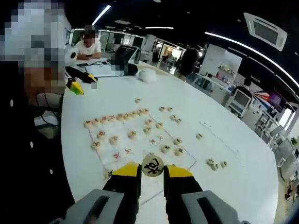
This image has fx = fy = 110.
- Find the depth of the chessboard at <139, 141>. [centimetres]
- 31.7cm.
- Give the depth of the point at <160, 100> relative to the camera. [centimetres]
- 58.6cm.
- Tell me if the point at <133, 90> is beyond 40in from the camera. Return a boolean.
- False
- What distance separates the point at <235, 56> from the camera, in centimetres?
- 260.1cm.
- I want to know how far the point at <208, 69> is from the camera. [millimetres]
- 4108mm.
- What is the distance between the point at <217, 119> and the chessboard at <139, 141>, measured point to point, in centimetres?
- 53.5cm.
